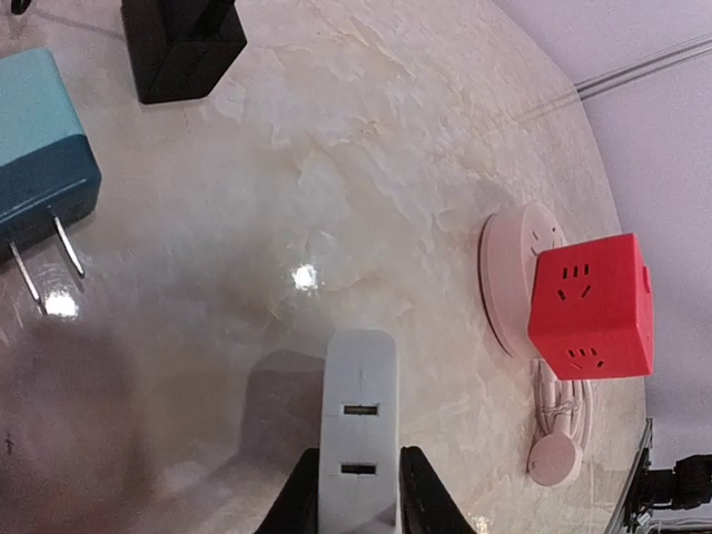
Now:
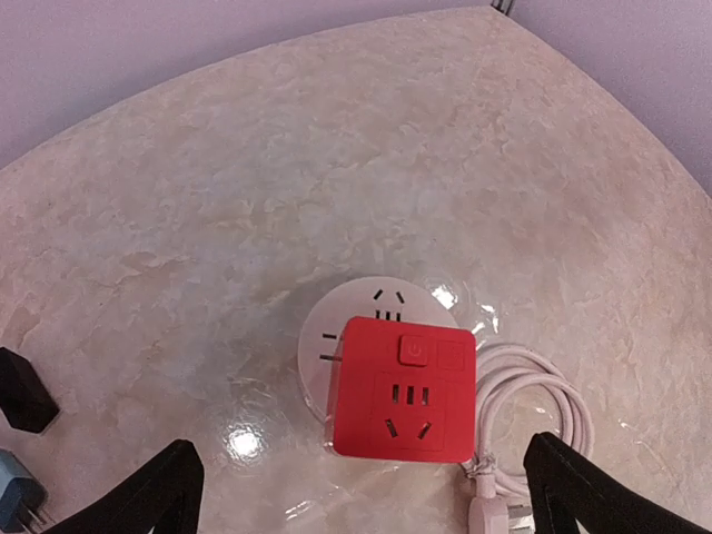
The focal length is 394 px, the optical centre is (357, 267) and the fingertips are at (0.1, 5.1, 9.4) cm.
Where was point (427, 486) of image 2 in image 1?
[519, 413]
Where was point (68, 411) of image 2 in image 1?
[219, 107]
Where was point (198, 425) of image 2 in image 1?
[396, 245]
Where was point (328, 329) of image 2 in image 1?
[536, 231]
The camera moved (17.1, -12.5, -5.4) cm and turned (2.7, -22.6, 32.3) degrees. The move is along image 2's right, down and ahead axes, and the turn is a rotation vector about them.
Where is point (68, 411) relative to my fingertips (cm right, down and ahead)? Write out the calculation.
Match in image 1: (219, 107)
Lens distortion: too large to triangulate
Estimated depth ≈ 19.9 cm
Right of the camera ≈ -19.1 cm
Down from the camera ≈ 9.5 cm
From the fingertips = (right, down, depth) - fingertips = (-19.1, 9.5, 19.9) - (0.1, 5.1, 9.4) = (-19.2, 4.4, 10.5) cm
Between the fingers? no
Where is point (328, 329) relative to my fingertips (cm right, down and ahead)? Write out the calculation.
Match in image 1: (536, 231)
Lens distortion: large, but it mostly cancels out here
Without the rotation = (536, 231) rotated by (-2.7, 22.6, -32.3) degrees = (702, 74)
Disparity in x = 702 - 328 = 374 px
Pixels from centre = 702 - 357 = 345 px
Depth = (focal length × move right - pixels from centre × move ahead) / disparity = (394 × 17.1 - 345 × (-5.4)) / 374 = (6737.4 - (-1863)) / 374 = 8600.4 / 374 = 23.0 cm
Right of the camera = (x - centre x) × depth / focal length = (328 - 357) × 23.0 / 394 = -1.7 cm
Down from the camera = (y - centre y) × depth / focal length = (329 - 267) × 23.0 / 394 = 3.6 cm
From the fingertips = (right, down, depth) - fingertips = (-1.7, 3.6, 23.0) - (0.1, 5.1, 9.4) = (-1.8, -1.5, 13.6) cm
Between the fingers? no
